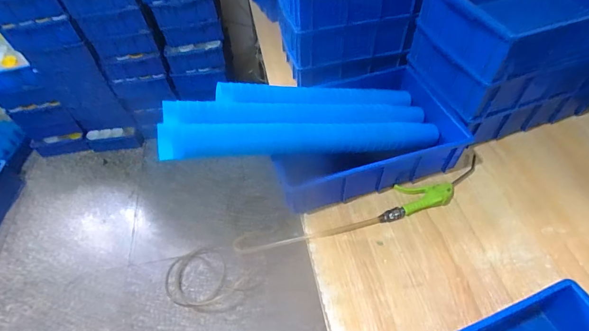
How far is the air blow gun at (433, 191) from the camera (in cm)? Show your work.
Edges: (380, 221), (475, 152)
True span ≈ 25.5 cm
Span in the image = sqrt((475 - 380)^2 + (221 - 152)^2) = 117 px
Focal length ≈ 330 px
Distance from the camera = focal length * true span / span in the image = 330 * 25.5 / 117 = 71.9 cm
